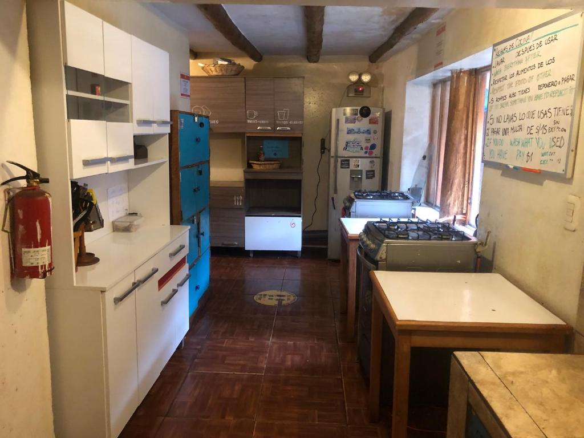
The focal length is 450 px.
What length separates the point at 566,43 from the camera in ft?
5.91

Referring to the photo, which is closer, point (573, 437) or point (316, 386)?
point (573, 437)

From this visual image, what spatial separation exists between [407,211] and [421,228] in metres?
1.16

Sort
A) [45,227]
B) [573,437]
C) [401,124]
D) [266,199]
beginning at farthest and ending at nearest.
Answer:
[266,199], [401,124], [45,227], [573,437]

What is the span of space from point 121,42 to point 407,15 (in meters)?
2.32

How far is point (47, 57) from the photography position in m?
1.79

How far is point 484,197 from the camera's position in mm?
2594

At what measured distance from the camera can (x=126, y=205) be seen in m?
3.10

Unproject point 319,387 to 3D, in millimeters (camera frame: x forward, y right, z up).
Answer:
(2717, 166, -1009)

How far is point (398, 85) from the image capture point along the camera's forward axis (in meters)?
4.92

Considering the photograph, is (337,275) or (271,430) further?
(337,275)

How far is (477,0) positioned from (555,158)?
70 cm

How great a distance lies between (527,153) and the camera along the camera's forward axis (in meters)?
2.08

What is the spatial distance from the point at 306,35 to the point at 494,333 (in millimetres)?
3573

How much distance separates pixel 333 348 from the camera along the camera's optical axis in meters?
3.21

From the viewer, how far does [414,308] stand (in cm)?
184

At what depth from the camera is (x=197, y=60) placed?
569cm

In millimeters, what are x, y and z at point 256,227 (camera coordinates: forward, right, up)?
(5355, -414, -98)

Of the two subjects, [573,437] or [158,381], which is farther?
[158,381]

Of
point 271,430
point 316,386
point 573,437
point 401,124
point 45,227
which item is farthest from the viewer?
point 401,124

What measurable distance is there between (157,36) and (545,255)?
10.1ft

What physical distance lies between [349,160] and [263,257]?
1.54 m

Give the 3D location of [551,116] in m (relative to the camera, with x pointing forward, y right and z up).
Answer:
(1.90, 1.09, 0.43)
